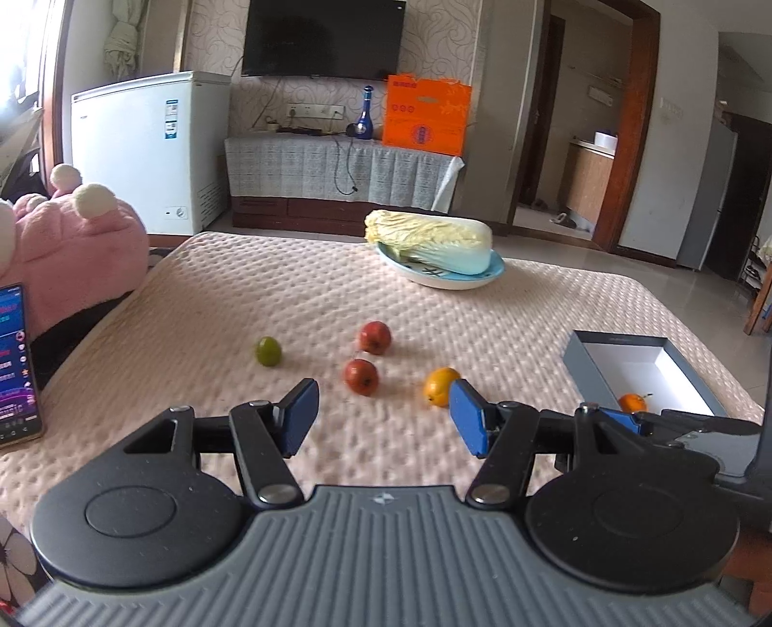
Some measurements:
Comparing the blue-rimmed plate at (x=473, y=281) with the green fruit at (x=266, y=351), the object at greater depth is the blue-rimmed plate.
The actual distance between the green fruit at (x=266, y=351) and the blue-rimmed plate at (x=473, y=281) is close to 30 cm.
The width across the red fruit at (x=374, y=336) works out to 3 cm.
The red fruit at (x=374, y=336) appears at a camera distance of 36 cm.
